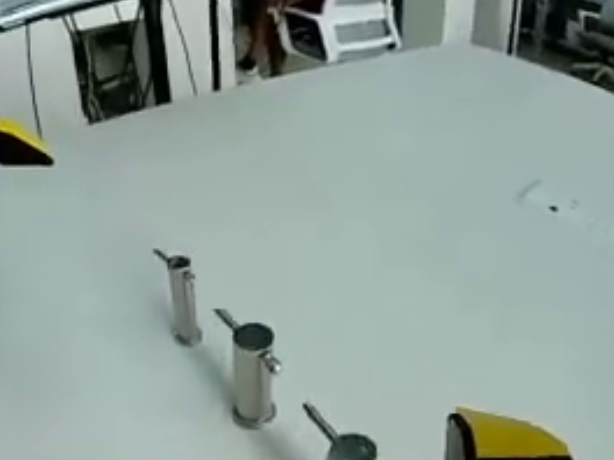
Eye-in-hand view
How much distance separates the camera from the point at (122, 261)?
14.5 inches
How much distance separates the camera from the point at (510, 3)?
132.3 inches
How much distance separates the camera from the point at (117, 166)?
19.6 inches
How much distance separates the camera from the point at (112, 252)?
14.8 inches
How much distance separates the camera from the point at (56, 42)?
65.6 inches
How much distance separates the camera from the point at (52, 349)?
11.2 inches
